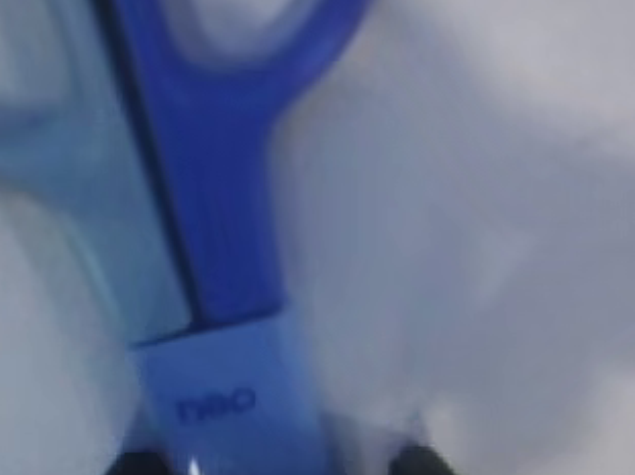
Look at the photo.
pixel [182, 394] z distance from camera: 4 inches.
pixel [7, 239] z distance from camera: 4 inches.
pixel [288, 455] z distance from camera: 4 inches.
pixel [478, 47] z distance from camera: 4 inches.
pixel [321, 286] z distance from camera: 4 inches.
pixel [415, 170] z distance from camera: 4 inches.
pixel [3, 249] observed depth: 4 inches.
